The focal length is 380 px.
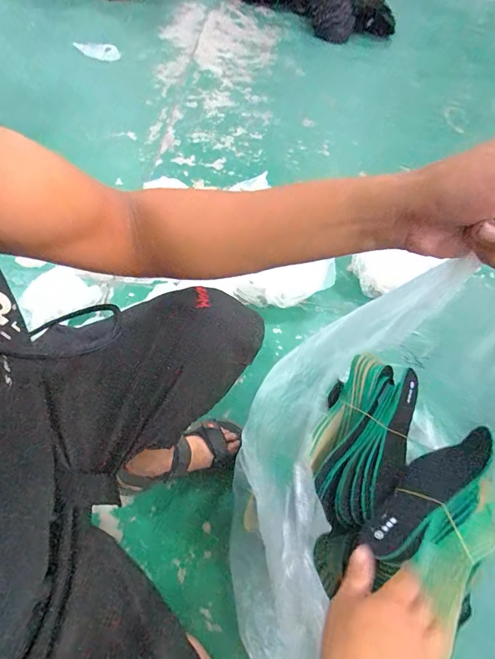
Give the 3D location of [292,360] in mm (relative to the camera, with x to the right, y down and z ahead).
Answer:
(62, 42, 517)

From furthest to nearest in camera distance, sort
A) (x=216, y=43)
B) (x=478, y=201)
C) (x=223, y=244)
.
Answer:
(x=216, y=43) → (x=223, y=244) → (x=478, y=201)

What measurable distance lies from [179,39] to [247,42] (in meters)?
0.374

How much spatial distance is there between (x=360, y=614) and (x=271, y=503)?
156 mm

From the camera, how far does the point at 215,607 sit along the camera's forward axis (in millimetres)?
620

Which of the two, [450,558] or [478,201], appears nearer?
[478,201]

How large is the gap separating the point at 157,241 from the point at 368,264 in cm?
79.7

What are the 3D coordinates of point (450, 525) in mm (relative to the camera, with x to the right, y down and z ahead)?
(263, 254, 489)

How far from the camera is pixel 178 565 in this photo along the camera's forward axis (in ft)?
2.136

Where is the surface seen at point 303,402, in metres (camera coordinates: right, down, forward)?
(0.062, 0.081, 0.418)

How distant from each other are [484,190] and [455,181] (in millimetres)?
16

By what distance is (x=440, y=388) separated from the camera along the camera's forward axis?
61.1cm

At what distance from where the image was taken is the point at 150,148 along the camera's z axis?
1.430 m

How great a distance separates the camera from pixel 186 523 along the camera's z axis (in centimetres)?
68.2

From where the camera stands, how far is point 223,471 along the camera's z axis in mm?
702

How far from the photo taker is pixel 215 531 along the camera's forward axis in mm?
676

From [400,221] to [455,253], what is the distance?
4.2 centimetres

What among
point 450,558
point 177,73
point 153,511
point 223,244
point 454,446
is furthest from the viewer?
point 177,73

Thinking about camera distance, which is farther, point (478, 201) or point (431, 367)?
point (431, 367)

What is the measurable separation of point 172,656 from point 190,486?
0.262 meters

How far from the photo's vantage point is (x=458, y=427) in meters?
0.620

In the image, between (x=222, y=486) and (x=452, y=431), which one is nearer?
(x=452, y=431)

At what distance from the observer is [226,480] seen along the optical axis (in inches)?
27.50
